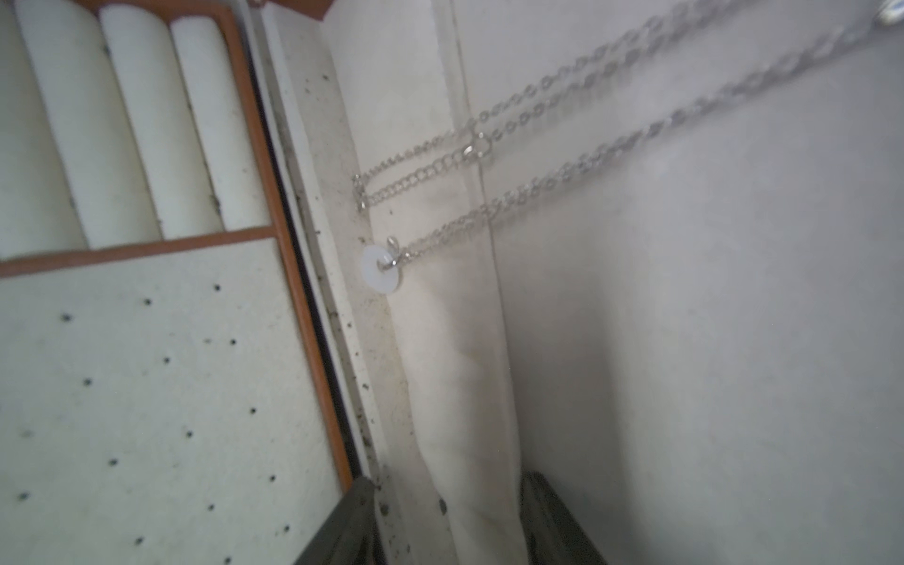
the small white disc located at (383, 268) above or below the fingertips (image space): above
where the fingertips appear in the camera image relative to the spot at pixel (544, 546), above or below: above
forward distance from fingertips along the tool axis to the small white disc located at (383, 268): 3.6 centimeters
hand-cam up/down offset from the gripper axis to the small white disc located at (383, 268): up: 5.0 centimeters
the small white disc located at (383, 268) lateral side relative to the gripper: left
